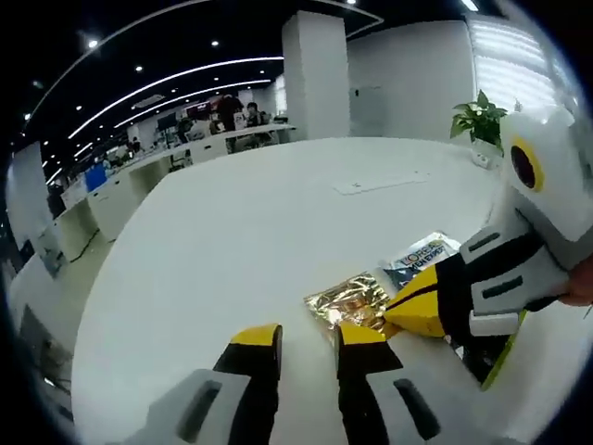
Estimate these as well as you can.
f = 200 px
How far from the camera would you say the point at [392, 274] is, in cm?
That's 16.9 centimeters.
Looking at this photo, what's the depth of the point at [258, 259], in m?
The point at [258, 259] sits about 0.200 meters away.
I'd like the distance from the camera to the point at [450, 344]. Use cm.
Somewhere near 10.2 centimeters.
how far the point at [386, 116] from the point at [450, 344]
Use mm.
About 3098 millimeters.
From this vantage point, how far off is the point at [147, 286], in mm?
165 millimeters.
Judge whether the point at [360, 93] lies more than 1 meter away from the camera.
Yes
